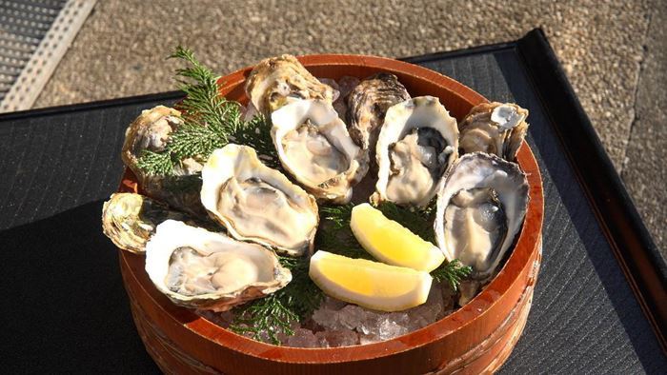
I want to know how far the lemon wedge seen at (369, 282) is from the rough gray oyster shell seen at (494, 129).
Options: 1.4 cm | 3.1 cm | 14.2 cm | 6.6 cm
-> 14.2 cm
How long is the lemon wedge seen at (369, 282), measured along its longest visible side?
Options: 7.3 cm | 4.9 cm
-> 7.3 cm
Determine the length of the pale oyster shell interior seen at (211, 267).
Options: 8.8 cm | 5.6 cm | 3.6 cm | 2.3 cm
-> 8.8 cm
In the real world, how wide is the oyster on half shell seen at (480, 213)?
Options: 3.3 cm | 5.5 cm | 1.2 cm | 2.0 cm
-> 5.5 cm
